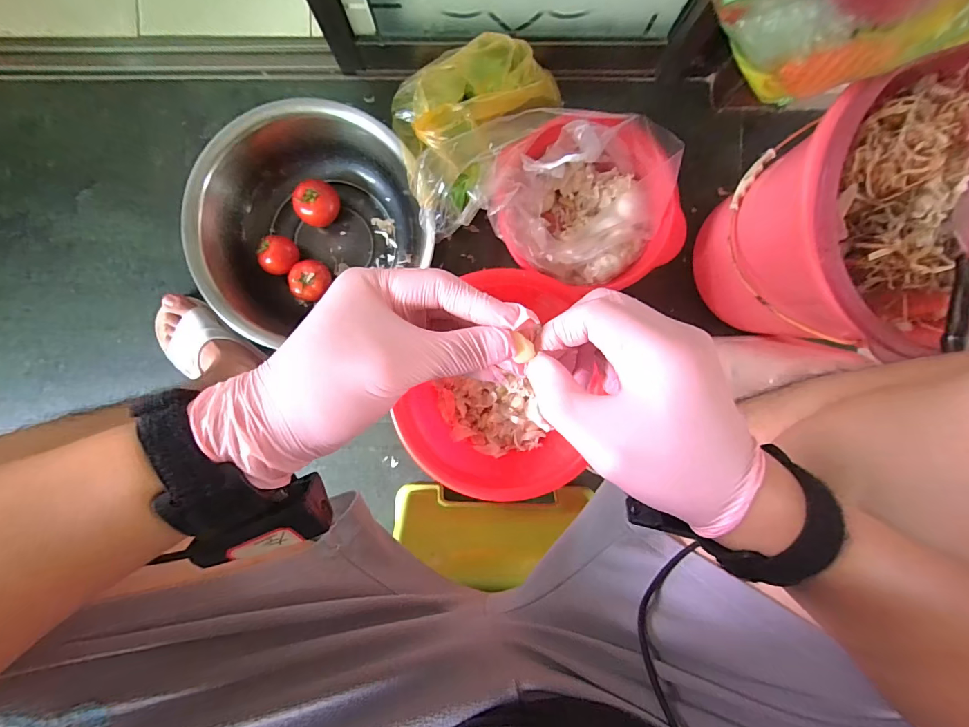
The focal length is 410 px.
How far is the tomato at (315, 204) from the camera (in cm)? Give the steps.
Edge pixels: (291, 204), (340, 204)
True size: about 8.3 cm
Apparent size = 340 - 291 = 49 px
Distance from the camera = focal length * true size / apparent size = 410 * 8.3 / 49 = 69.4 cm
